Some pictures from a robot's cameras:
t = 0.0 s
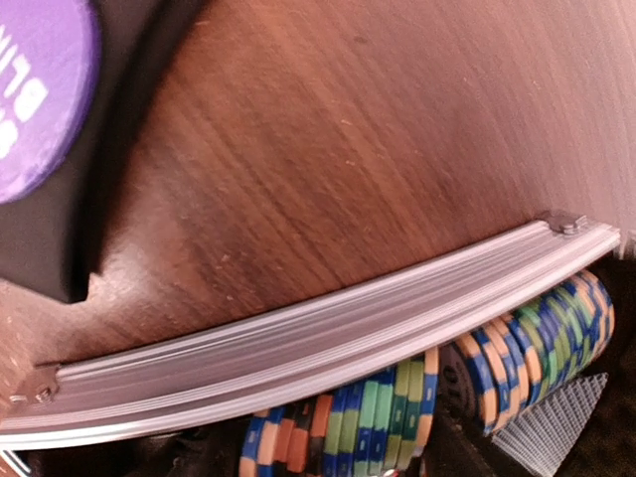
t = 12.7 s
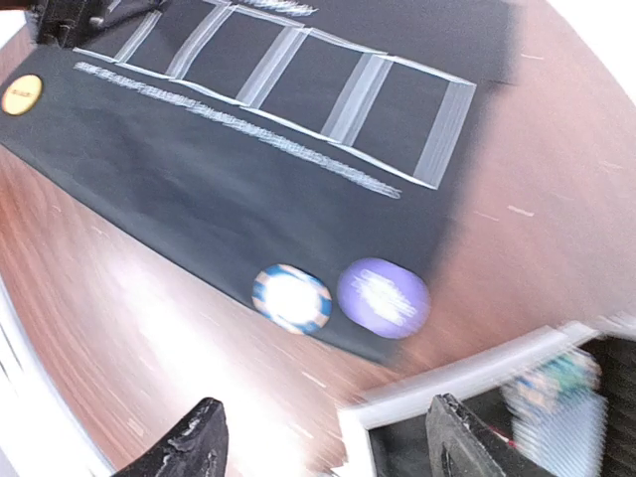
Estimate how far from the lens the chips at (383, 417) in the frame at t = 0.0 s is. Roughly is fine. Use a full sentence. The photo places the chips at (383, 417) in the frame at t = 0.0 s at a depth of 0.07 m.
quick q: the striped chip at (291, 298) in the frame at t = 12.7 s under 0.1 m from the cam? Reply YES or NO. NO
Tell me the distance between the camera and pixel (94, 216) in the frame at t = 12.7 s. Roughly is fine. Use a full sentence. The camera is separated from pixel (94, 216) in the frame at t = 12.7 s by 0.24 m.
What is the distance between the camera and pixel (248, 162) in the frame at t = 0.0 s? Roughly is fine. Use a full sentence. Pixel (248, 162) in the frame at t = 0.0 s has a depth from the camera of 0.08 m.
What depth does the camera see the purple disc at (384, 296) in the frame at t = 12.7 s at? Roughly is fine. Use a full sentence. The range from the camera to the purple disc at (384, 296) in the frame at t = 12.7 s is 0.22 m.
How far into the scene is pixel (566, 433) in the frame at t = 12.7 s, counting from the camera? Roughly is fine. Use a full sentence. The depth of pixel (566, 433) in the frame at t = 12.7 s is 0.18 m.
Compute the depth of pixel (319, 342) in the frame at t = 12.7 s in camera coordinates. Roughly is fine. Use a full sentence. Pixel (319, 342) in the frame at t = 12.7 s sits 0.23 m from the camera.
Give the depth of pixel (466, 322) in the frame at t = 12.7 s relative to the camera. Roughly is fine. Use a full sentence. Pixel (466, 322) in the frame at t = 12.7 s is at a depth of 0.24 m.
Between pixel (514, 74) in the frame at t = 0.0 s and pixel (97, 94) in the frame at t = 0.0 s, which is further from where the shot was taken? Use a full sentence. Depth comparison of pixel (97, 94) in the frame at t = 0.0 s and pixel (514, 74) in the frame at t = 0.0 s: the farther is pixel (514, 74) in the frame at t = 0.0 s.
